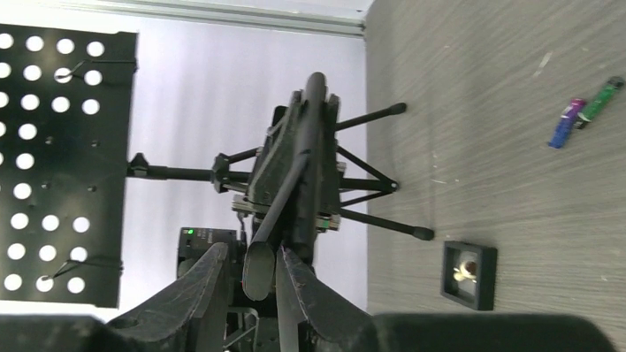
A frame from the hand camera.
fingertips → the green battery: 32.7 cm
